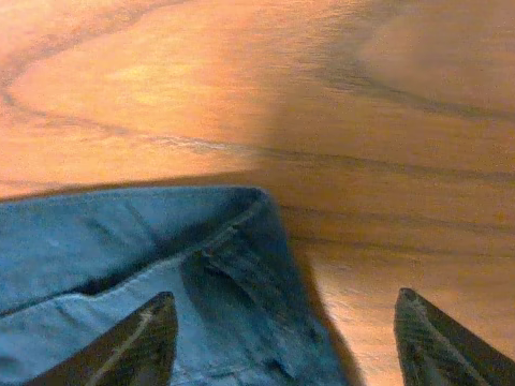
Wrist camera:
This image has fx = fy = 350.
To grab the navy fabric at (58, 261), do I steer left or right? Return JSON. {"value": "left"}
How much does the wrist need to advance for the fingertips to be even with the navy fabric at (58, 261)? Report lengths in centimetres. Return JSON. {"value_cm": 3.7}
